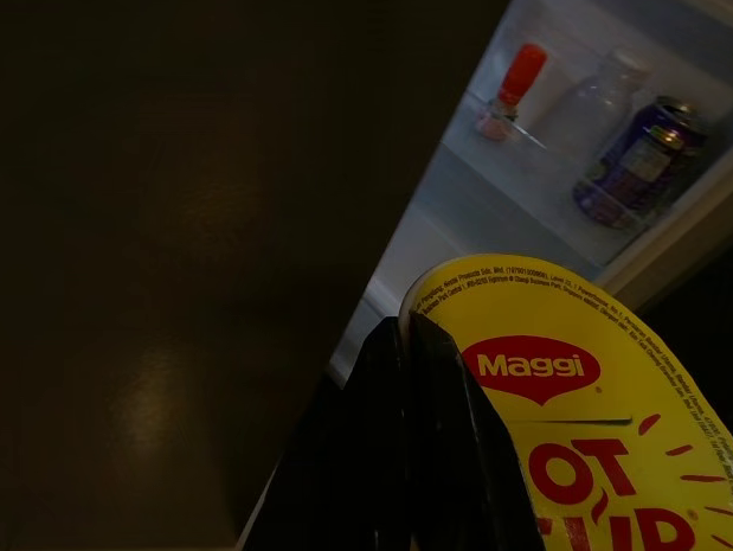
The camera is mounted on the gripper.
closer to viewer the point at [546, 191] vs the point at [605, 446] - the point at [605, 446]
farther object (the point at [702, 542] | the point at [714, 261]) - the point at [714, 261]
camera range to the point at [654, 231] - 17.1 inches
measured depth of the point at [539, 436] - 4.8 inches
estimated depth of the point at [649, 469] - 4.8 inches
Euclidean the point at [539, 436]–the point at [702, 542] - 1.6 inches
